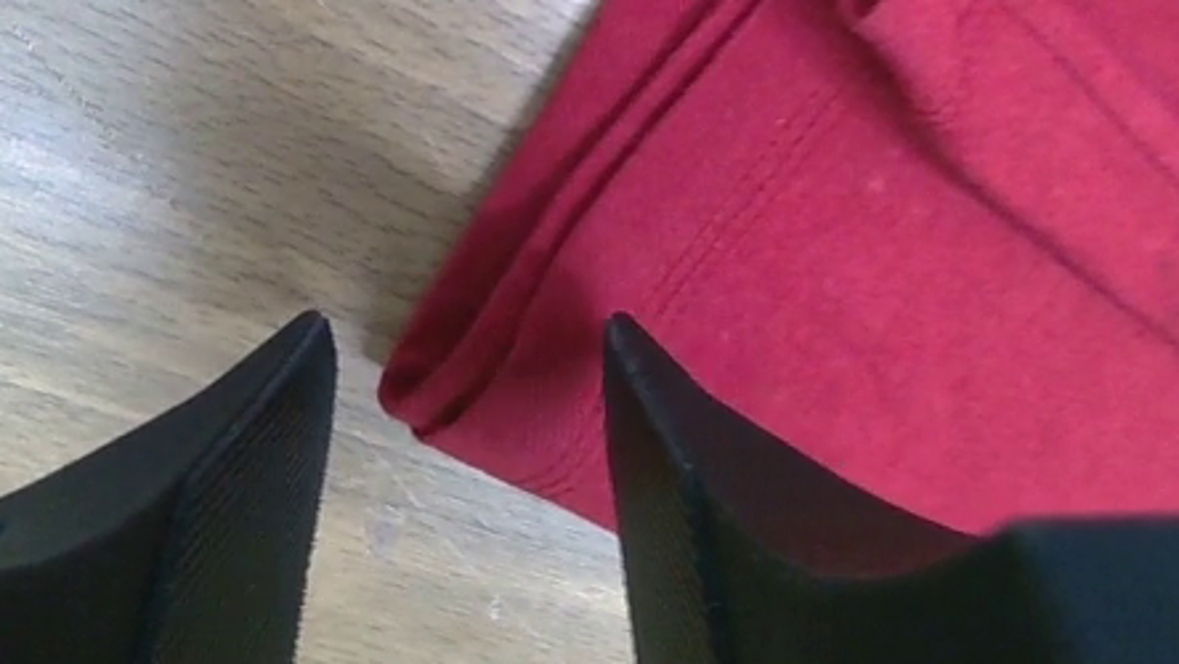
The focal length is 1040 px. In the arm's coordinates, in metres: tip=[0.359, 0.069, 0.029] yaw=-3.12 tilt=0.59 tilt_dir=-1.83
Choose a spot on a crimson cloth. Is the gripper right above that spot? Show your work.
Crimson cloth: pixel (943, 123)
Where the gripper would land: (449, 300)
Offset right in the image ≈ 0.078 m
Offset up in the image ≈ 0.025 m
Image right, in the arm's axes = (cos(yaw), sin(yaw)) = (cos(-3.12), sin(-3.12)) = (-1.000, -0.022)
Image up, in the arm's axes = (-sin(yaw), cos(yaw)) = (0.022, -1.000)
Move = offset right · image right + offset up · image up = 0.078 · (-1.000, -0.022) + 0.025 · (0.022, -1.000) = (-0.077, -0.027) m
Goal = tip + move = (0.359, 0.069) + (-0.077, -0.027) = (0.282, 0.042) m
Distance to move = √((-0.077)² + (-0.027)²) = 0.082 m
Lined up (within 0.02 m)? 0.082 ≥ 0.02, so no
